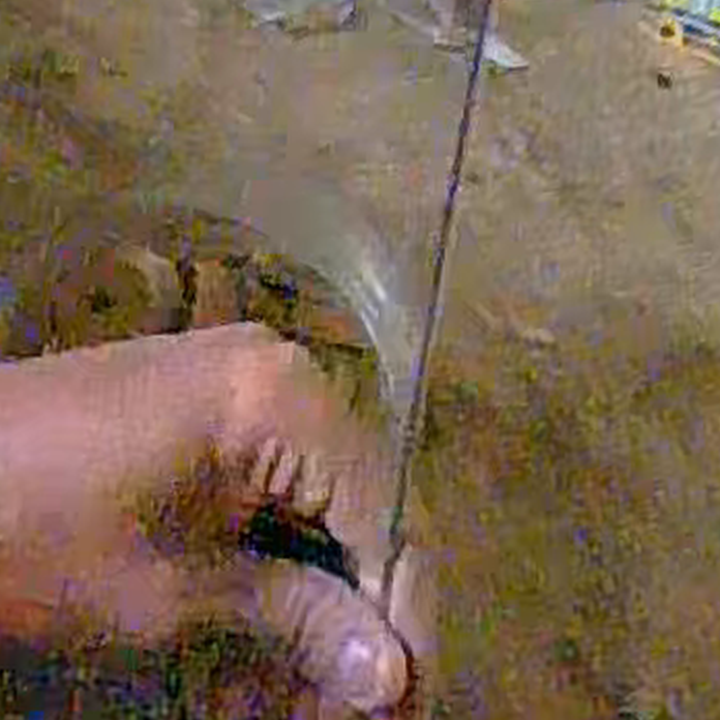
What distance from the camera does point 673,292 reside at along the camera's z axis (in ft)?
3.955

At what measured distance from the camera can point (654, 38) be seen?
1499mm

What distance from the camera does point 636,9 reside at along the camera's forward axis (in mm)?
1515

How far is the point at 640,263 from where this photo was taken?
1214mm

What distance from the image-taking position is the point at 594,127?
133.0 centimetres

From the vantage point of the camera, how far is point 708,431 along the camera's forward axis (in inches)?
42.77
